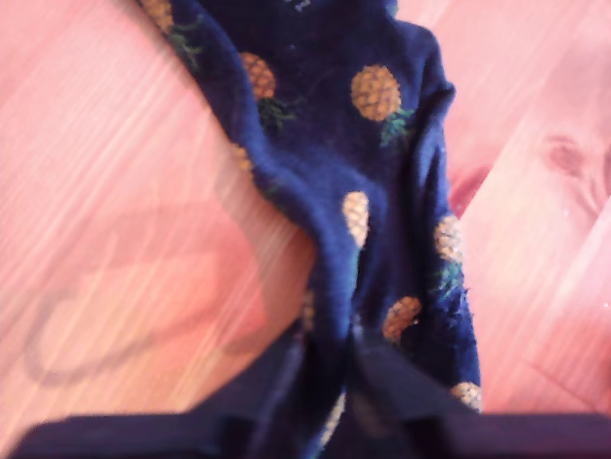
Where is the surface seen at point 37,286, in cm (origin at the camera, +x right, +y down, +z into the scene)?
(-8.0, 1.7, 13.2)

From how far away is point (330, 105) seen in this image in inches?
5.54

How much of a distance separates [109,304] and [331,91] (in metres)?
0.096

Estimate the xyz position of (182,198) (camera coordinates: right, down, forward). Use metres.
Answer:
(-0.039, -0.010, 0.141)

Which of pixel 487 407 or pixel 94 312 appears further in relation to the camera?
pixel 487 407

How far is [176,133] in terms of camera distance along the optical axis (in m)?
0.142

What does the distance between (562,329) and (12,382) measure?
0.610 ft

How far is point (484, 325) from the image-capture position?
15.8cm

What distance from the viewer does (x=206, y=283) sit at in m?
0.141

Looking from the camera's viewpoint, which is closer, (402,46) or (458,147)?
(402,46)

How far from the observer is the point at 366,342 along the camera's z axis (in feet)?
0.362

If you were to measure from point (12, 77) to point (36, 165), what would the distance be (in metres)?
0.028

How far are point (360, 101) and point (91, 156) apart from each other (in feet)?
0.279

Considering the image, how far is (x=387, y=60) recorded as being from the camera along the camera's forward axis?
0.457 feet

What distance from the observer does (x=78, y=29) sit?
0.453ft

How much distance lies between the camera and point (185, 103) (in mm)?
143

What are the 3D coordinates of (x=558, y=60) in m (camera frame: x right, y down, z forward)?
(0.097, -0.065, 0.168)

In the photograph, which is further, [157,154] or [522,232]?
[522,232]

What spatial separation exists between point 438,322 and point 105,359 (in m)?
0.103

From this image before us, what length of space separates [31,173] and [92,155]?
1.8 centimetres

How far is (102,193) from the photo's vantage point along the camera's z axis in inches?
5.39
